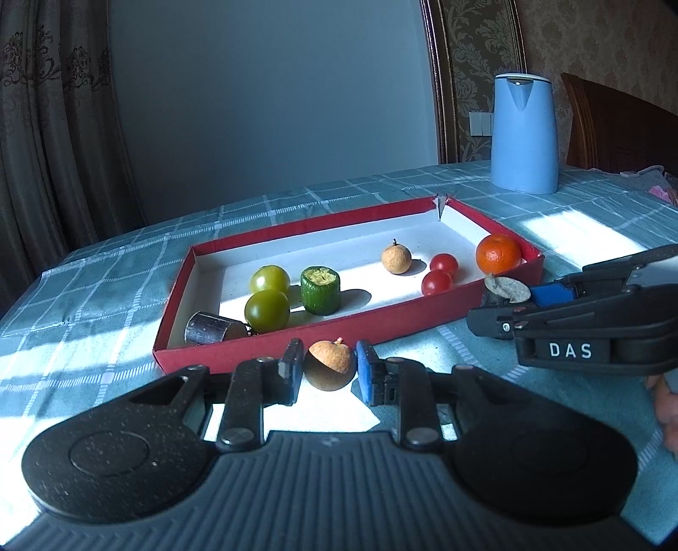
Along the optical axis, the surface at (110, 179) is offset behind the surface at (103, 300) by 66 centimetres.
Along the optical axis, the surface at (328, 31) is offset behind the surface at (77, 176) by 16 centimetres.
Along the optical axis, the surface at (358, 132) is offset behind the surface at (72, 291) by 72 centimetres.
